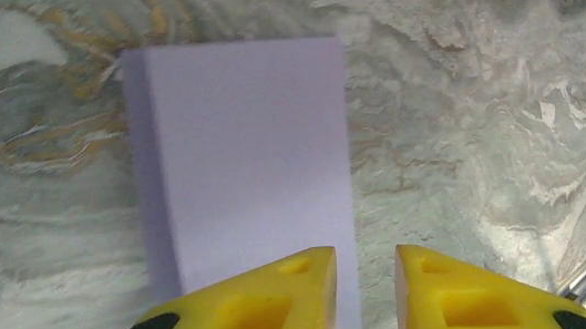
the pale lavender rectangle near column 245, row 183 L-R distance from jaws: Left 0.04 m.
